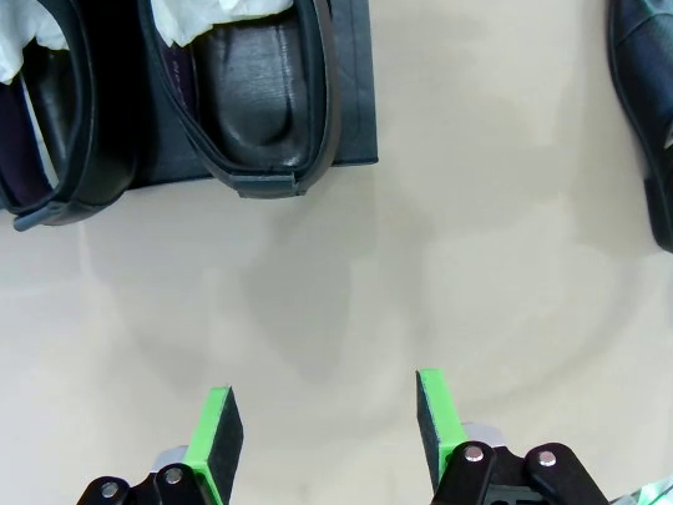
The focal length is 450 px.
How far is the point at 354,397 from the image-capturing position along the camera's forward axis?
0.347 meters

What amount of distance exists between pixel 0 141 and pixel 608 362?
1.573 ft

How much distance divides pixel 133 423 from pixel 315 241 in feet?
0.723

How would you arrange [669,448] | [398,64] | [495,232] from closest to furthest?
1. [398,64]
2. [495,232]
3. [669,448]

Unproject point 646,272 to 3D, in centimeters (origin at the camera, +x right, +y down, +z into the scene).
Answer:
(28.4, 1.5, 34.7)

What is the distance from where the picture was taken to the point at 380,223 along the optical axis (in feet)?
1.074

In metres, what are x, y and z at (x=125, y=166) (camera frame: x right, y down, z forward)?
(-0.103, -0.043, 0.204)

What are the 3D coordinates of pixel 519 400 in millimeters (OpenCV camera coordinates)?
(160, 127, 357)

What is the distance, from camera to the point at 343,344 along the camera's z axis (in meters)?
0.340

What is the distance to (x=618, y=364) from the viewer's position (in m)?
0.359

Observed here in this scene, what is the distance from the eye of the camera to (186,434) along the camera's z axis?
1.131 feet

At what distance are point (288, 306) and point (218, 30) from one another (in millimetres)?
206

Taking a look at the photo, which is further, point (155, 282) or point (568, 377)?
point (568, 377)

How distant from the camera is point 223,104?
18.7 centimetres

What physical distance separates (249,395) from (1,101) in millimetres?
273

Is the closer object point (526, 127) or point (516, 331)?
point (526, 127)

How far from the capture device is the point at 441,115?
1.042 ft

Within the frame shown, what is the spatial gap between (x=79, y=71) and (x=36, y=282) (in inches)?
9.45

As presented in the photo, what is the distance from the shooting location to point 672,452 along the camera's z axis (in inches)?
15.17

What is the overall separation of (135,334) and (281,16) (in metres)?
0.262

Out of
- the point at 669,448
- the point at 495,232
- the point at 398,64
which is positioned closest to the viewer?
the point at 398,64

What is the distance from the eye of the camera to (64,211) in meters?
0.166

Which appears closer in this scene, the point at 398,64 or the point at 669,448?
the point at 398,64
